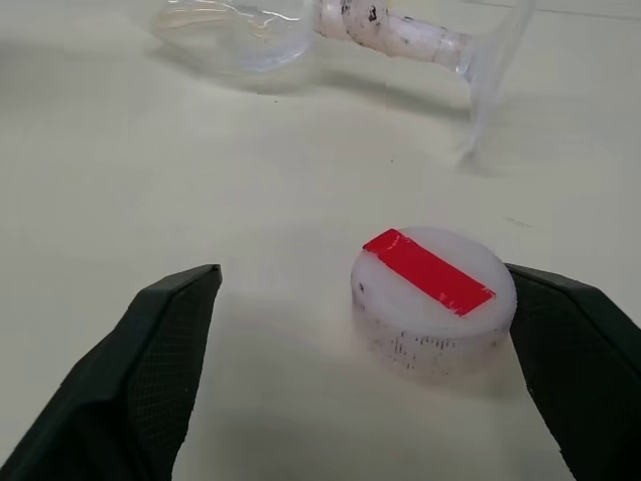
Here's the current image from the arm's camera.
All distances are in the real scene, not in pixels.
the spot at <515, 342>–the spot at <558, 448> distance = 1 inch
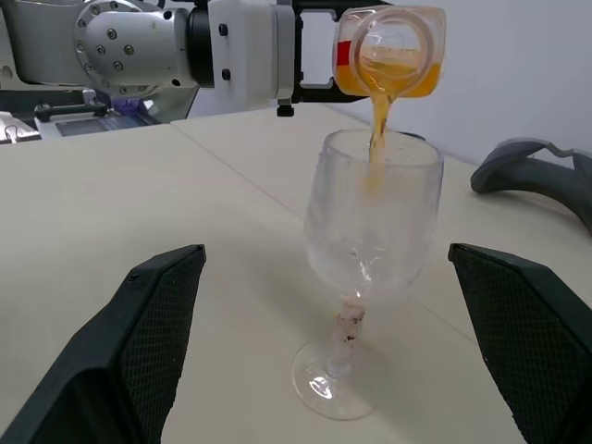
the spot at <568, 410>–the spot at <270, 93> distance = 7 inches
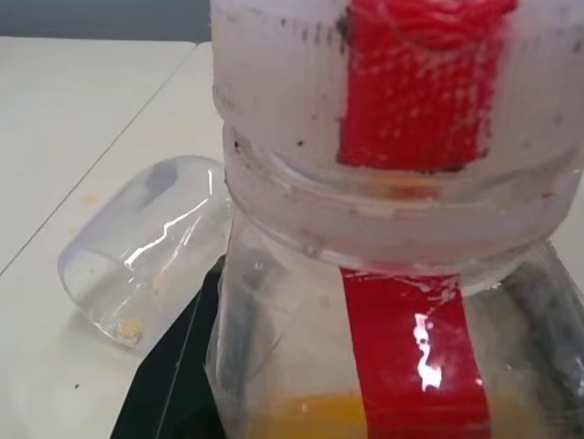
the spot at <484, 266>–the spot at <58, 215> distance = 13 inches
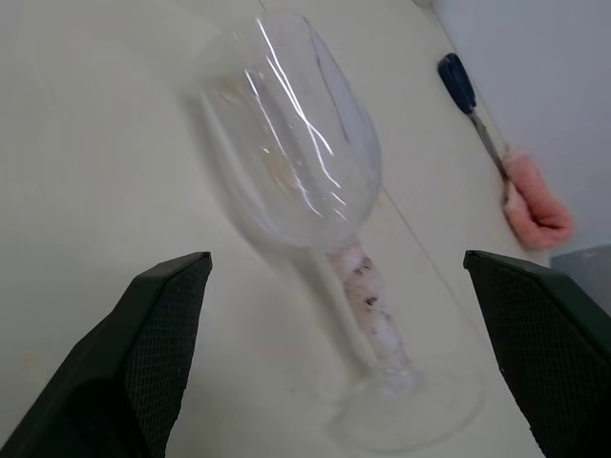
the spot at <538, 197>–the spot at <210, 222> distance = 19 inches
